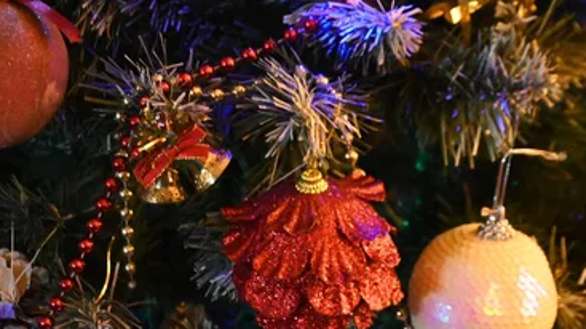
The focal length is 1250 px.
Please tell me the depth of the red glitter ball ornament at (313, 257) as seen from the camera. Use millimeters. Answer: That's 563 millimeters.
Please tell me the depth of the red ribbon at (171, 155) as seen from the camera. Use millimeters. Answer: That's 564 millimeters.
